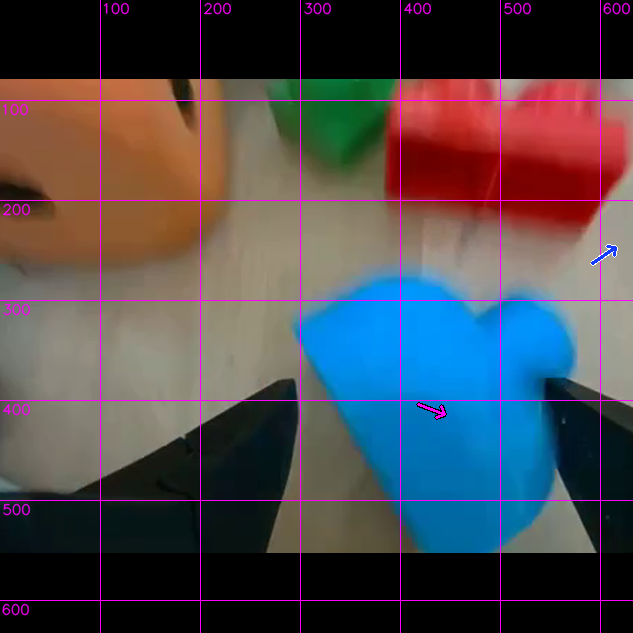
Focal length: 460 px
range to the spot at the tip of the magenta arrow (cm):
9.3
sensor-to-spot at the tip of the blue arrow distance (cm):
13.1
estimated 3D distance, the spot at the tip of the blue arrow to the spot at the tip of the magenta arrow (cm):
8.6
